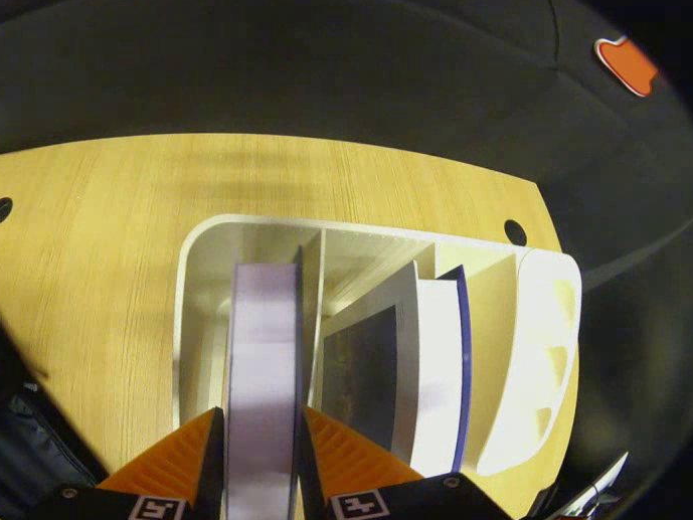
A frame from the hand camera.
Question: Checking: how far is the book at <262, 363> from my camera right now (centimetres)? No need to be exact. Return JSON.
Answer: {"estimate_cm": 14}

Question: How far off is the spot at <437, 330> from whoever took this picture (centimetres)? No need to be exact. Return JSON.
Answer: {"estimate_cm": 15}

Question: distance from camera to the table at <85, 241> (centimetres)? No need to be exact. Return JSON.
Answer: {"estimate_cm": 32}

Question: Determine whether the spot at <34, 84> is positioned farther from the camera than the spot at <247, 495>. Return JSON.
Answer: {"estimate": true}

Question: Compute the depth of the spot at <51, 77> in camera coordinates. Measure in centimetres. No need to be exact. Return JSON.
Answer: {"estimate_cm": 21}

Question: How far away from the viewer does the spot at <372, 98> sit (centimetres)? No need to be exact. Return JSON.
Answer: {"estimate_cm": 36}

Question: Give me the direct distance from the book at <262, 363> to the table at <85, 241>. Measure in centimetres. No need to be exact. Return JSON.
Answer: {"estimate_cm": 36}

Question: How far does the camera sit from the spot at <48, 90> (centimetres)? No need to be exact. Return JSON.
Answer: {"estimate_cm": 22}

